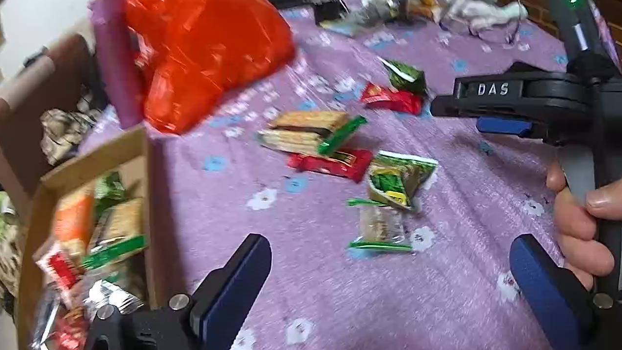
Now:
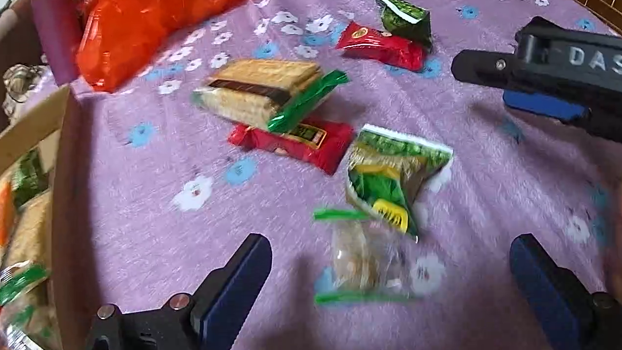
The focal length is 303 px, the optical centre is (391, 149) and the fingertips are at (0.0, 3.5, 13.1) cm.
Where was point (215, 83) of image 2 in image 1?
[275, 127]
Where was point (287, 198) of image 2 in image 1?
[330, 198]
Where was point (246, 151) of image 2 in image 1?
[300, 172]
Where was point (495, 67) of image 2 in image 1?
[452, 105]
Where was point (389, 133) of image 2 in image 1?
[396, 155]
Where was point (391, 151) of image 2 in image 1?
[397, 164]
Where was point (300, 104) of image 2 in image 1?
[337, 137]
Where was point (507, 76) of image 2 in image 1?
[458, 109]
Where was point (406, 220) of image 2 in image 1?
[405, 200]
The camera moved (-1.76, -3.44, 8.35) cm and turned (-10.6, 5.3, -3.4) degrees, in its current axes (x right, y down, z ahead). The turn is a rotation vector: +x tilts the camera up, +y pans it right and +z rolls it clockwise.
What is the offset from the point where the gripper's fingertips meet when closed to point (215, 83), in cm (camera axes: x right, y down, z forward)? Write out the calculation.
Match in image 1: (275, 127)
Lens distortion: too large to triangulate
Estimated depth ≈ 17.2 cm
Right of the camera ≈ -11.6 cm
Down from the camera ≈ -4.3 cm
Offset = (right, down, depth) - fingertips = (-11.6, -4.3, 17.2) - (0.0, 3.5, 13.1) = (-11.6, -7.8, 4.1) cm
Between the fingers? no
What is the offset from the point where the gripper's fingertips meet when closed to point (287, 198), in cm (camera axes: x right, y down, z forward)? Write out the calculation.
Match in image 1: (330, 198)
Lens distortion: small
With the camera's turn undone = (330, 198) rotated by (10.6, -5.3, 3.4) degrees = (300, 137)
Parallax in y = 137 - 198 = -61 px
Pixels from centre = 137 - 149 = -12 px
Depth = (focal length · move down - pixels from centre · move ahead) / parallax = (303 · (-3.44) - (-12) · 8.35) / (-61) = (-1042.32 - (-100.2)) / (-61) = -942.12 / (-61) = 15.4 cm
Right of the camera ≈ -5.5 cm
Down from the camera ≈ 2.6 cm
Offset = (right, down, depth) - fingertips = (-5.5, 2.6, 15.4) - (0.0, 3.5, 13.1) = (-5.5, -0.9, 2.3) cm
Between the fingers? no
